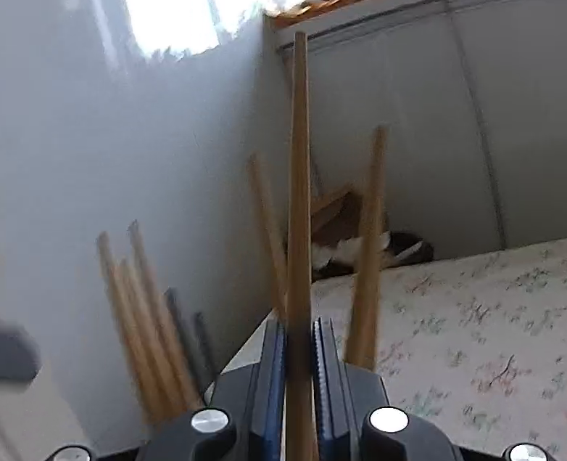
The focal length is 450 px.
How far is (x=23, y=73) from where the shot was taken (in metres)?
0.405

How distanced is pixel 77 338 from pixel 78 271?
0.241 ft

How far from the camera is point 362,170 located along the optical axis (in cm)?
101.0

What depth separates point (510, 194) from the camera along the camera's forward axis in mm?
880

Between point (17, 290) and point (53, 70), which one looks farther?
point (53, 70)

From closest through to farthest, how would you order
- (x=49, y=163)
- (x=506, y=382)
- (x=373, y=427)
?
1. (x=373, y=427)
2. (x=506, y=382)
3. (x=49, y=163)

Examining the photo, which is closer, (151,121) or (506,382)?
(506,382)

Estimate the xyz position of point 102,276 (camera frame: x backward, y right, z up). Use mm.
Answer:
(-481, -207, -53)

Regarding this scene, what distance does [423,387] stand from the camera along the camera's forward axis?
34.7 centimetres

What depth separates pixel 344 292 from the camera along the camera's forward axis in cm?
58.7

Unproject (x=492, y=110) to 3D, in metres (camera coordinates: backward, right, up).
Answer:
(-0.846, 0.439, 0.252)

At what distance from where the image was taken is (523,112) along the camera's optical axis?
81.8 cm

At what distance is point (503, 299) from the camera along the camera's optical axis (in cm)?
43.2

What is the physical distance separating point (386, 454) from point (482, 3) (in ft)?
3.154

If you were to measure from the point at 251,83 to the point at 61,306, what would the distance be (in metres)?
0.603

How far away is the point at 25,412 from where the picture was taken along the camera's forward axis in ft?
0.807

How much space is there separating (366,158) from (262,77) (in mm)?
296
